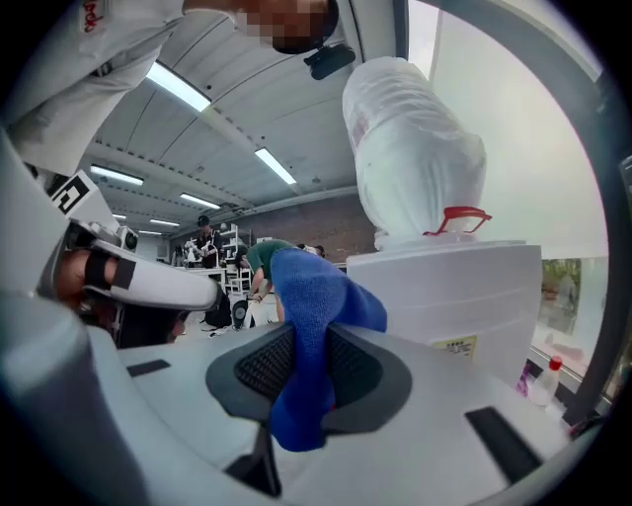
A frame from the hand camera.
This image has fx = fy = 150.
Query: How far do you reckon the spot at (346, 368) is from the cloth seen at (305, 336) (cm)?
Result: Just about 3.4 centimeters.
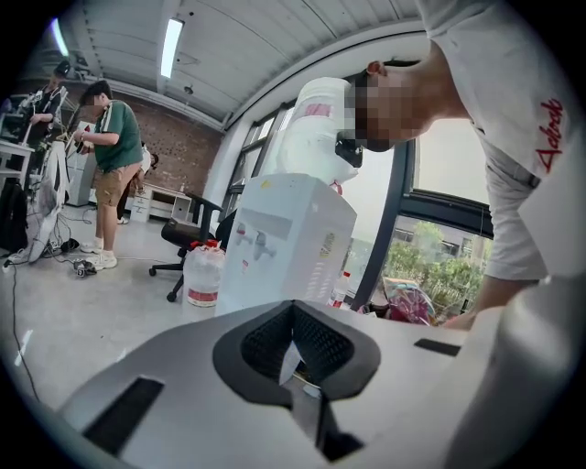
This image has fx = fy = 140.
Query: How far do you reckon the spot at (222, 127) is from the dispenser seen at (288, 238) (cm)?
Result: Just about 391.6 centimeters.
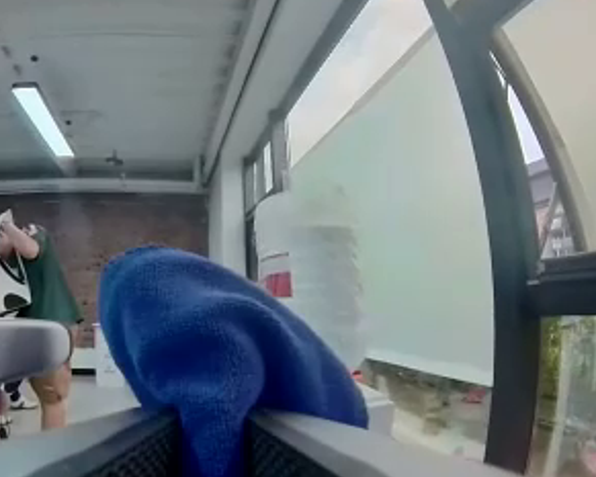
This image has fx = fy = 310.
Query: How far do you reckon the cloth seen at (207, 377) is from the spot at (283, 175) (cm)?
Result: Just about 242.8 centimeters.
